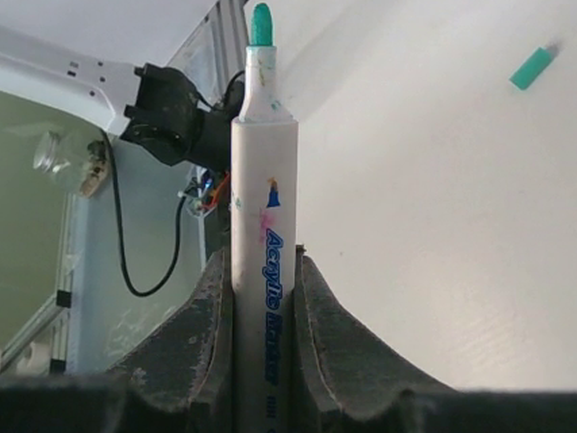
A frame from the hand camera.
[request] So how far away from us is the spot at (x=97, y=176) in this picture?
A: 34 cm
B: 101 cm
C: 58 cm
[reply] B
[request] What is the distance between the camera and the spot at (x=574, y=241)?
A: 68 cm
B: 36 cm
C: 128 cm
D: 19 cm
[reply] B
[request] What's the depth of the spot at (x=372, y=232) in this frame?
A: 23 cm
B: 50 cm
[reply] B
